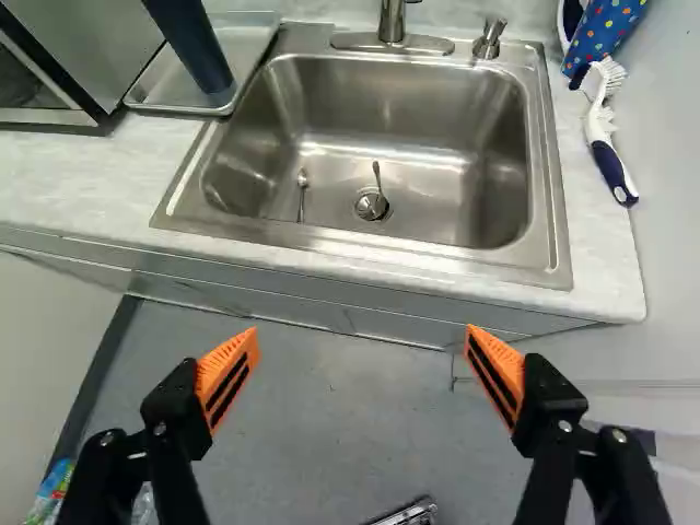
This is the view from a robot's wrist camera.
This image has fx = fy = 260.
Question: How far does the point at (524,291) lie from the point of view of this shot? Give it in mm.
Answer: 359 millimeters

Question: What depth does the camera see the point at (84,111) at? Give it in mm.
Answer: 438 millimeters

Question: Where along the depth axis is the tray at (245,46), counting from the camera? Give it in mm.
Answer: 581 millimeters

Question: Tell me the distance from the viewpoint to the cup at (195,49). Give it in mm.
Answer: 455 millimeters

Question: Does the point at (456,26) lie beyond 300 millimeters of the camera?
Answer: yes

